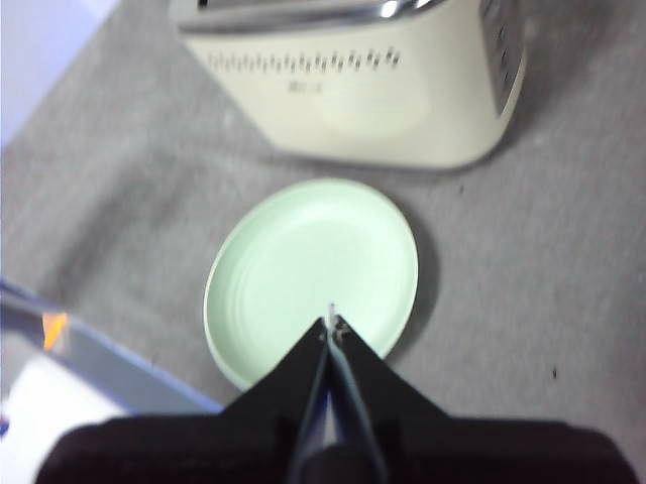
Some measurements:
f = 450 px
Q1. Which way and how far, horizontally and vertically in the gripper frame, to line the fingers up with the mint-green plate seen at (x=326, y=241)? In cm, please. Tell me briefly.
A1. Move 0.3 cm left and 7.9 cm down.

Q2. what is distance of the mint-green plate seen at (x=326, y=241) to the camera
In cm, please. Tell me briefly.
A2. Maybe 41.5 cm.

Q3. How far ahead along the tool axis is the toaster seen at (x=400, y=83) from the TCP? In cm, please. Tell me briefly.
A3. It's 20.9 cm.

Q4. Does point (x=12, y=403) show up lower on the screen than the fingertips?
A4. Yes.

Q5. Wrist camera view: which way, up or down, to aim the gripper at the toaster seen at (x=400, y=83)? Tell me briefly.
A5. It's up.

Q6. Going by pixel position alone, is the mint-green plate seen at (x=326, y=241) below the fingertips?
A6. No.

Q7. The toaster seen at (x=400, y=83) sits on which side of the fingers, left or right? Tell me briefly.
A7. Hmm, right.

